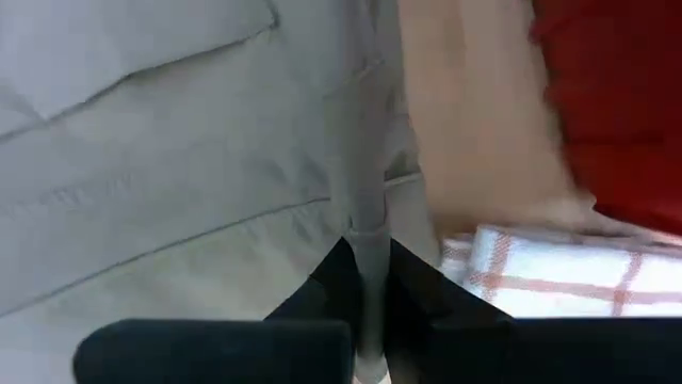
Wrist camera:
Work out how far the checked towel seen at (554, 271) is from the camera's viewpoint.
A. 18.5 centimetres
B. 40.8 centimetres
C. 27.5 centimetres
A
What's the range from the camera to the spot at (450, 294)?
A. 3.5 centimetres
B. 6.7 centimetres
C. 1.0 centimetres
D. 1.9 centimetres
B
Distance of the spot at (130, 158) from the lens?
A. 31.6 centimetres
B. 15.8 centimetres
B
